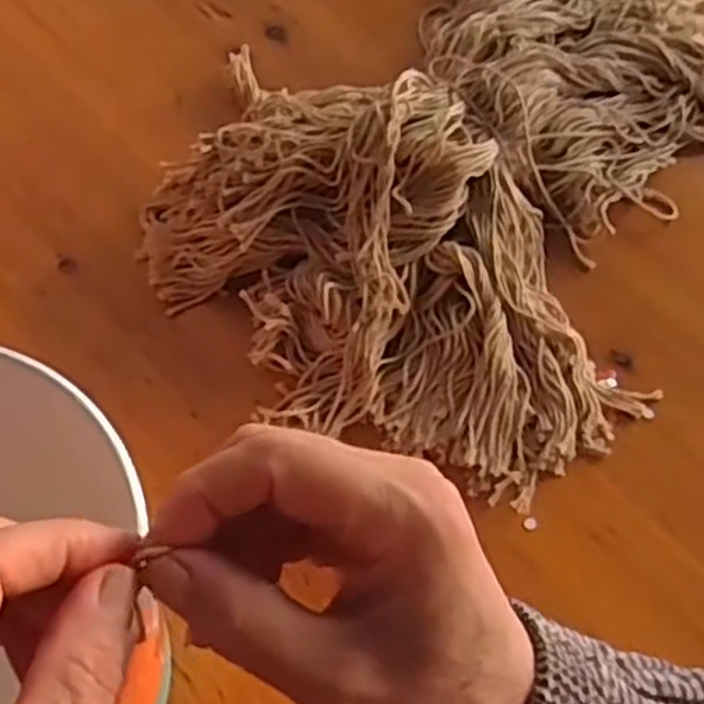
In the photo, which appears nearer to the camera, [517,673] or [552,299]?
[517,673]

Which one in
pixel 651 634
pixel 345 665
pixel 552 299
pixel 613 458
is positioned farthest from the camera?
pixel 552 299

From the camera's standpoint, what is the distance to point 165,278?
465mm

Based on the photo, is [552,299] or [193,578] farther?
[552,299]

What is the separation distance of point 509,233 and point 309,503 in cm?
27.8

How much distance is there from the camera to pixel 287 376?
43.7cm

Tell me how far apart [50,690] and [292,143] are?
0.31 meters

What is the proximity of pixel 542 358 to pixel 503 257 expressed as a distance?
2.21 inches

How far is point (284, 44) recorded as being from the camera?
566mm

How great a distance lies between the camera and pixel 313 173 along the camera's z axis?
43.9 centimetres

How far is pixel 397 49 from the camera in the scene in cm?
56.3

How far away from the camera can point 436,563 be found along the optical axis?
8.26 inches

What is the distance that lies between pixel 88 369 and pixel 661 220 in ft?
1.04

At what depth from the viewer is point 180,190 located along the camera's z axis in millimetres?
461

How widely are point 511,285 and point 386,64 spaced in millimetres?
194

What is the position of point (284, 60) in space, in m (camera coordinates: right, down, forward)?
(-0.042, -0.182, 0.556)

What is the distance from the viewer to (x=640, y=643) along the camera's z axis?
14.84 inches

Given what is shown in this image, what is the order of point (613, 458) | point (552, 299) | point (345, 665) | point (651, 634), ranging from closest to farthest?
1. point (345, 665)
2. point (651, 634)
3. point (613, 458)
4. point (552, 299)

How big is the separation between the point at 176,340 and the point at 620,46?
11.57 inches

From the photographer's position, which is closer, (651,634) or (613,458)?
(651,634)

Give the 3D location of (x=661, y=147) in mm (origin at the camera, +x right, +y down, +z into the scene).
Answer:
(178, -118, 508)

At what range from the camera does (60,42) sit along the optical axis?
1.857 feet

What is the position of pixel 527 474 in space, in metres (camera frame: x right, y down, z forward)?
(0.082, 0.057, 0.409)
